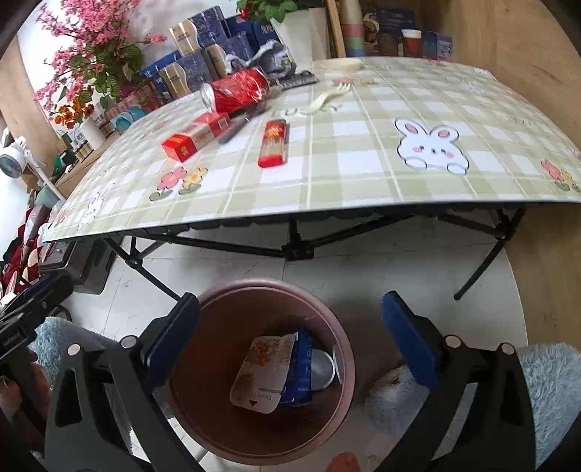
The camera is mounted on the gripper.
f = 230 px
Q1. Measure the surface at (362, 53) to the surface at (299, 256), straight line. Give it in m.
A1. 0.633 m

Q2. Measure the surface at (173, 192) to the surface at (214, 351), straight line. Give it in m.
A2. 0.292 m

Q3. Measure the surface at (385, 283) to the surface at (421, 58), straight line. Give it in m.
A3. 0.723 m

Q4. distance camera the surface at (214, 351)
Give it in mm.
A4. 357 mm

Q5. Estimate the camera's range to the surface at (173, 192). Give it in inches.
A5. 8.4 in

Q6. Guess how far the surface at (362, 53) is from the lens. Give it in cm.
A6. 49.2 cm

